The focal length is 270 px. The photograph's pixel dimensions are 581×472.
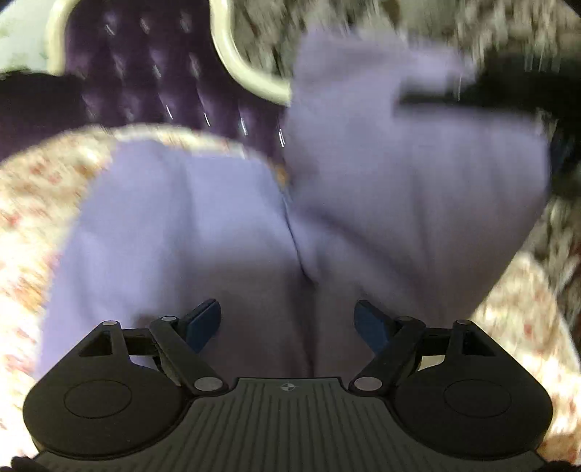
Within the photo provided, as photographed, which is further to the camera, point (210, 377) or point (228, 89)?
point (228, 89)

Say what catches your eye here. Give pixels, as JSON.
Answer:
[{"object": "lavender garment", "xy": [224, 231]}, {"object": "floral bedspread", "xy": [32, 203]}]

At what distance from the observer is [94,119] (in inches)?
18.38

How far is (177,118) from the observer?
528 millimetres

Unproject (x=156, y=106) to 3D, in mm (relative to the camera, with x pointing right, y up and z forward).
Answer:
(-298, 316, 506)

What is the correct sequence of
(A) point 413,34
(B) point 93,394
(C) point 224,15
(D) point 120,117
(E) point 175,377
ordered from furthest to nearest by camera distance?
(D) point 120,117
(C) point 224,15
(A) point 413,34
(E) point 175,377
(B) point 93,394

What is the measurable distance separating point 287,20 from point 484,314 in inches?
25.95

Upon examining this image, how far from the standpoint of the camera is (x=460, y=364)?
0.200 feet

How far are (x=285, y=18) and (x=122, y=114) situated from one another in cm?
42.2

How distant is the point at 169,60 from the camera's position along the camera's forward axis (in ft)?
1.482

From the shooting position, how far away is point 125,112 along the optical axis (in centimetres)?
49.5

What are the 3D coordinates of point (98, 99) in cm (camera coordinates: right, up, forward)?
(-43.5, 33.6, 44.5)

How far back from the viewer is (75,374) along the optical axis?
52mm

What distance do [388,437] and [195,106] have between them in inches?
24.71

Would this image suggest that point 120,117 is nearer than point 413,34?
No

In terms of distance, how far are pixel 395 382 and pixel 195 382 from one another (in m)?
0.054

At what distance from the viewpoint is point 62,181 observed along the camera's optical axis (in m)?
0.303

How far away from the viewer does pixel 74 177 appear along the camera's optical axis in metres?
0.317
